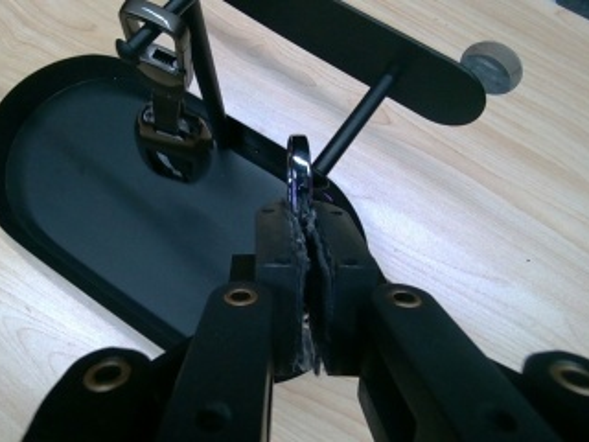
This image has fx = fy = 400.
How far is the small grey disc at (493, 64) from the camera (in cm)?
33.0
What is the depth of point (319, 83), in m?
0.322
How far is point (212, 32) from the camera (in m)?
0.335
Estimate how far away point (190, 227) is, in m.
0.295
